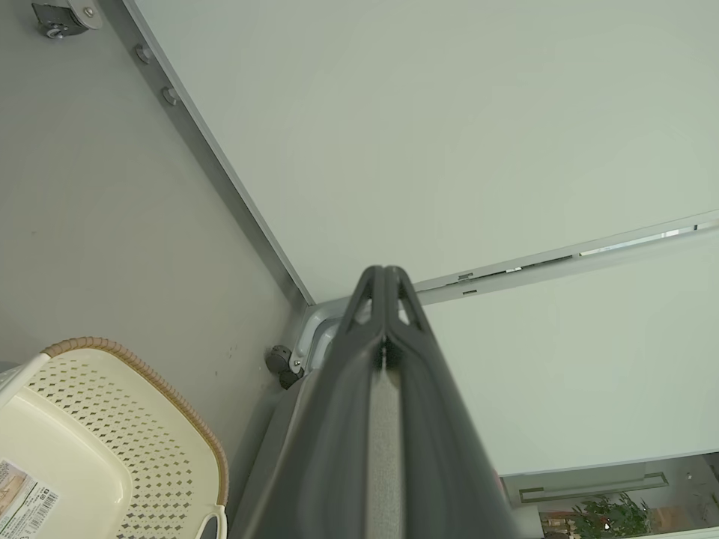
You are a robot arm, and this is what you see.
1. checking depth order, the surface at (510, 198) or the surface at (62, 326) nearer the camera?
The surface at (62, 326)
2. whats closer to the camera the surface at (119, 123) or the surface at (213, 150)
The surface at (119, 123)
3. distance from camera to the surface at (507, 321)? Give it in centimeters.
95.8 cm
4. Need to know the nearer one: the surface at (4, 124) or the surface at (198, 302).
The surface at (4, 124)
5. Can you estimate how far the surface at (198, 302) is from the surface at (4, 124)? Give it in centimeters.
39.0 cm
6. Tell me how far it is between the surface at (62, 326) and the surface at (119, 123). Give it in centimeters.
36.5 cm
